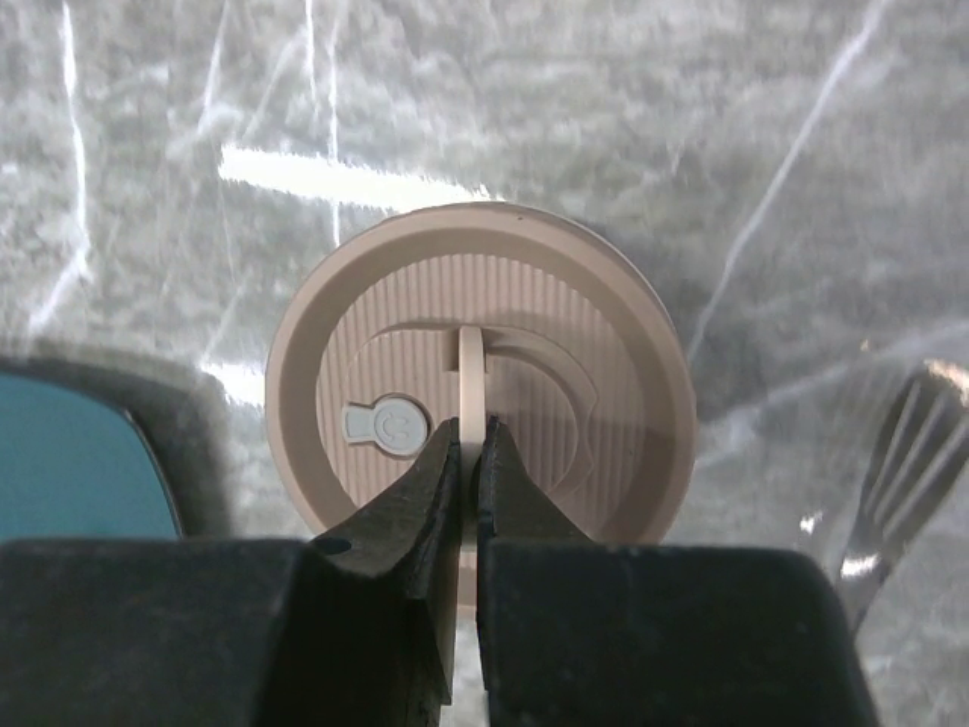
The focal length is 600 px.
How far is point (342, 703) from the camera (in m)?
0.04
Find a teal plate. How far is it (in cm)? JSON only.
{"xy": [79, 468], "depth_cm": 24.4}
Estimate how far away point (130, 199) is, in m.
0.23
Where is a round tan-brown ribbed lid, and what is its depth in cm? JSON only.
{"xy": [586, 379], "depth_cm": 15.4}
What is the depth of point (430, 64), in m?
0.20
